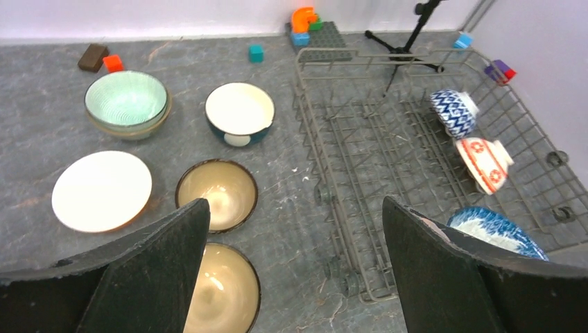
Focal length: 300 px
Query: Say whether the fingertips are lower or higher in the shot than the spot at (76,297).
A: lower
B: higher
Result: B
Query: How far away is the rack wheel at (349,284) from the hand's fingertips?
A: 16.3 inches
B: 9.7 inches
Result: B
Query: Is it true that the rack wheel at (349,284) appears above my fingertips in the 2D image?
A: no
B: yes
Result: A
